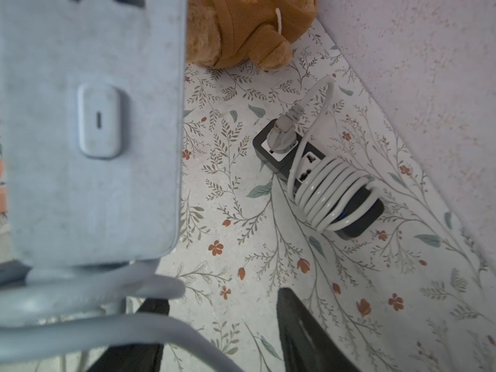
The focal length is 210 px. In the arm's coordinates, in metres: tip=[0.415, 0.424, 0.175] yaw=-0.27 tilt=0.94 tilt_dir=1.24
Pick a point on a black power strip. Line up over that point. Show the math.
Black power strip: pixel (279, 167)
Where the gripper would land: (211, 297)
Offset right in the image ≈ 0.078 m
Offset up in the image ≈ 0.136 m
Image right, in the arm's axes = (cos(yaw), sin(yaw)) = (cos(-0.27), sin(-0.27)) = (0.964, -0.267)
Image up, in the arm's axes = (-sin(yaw), cos(yaw)) = (0.267, 0.964)
Move = offset right × image right + offset up × image up = 0.078 × (0.964, -0.267) + 0.136 × (0.267, 0.964) = (0.112, 0.110) m
Goal = tip + move = (0.415, 0.424) + (0.112, 0.110) = (0.527, 0.534) m
Length of the move = √(0.112² + 0.110²) = 0.157 m
Lined up already (within 0.02 m)? 0.157 ≥ 0.02, so no
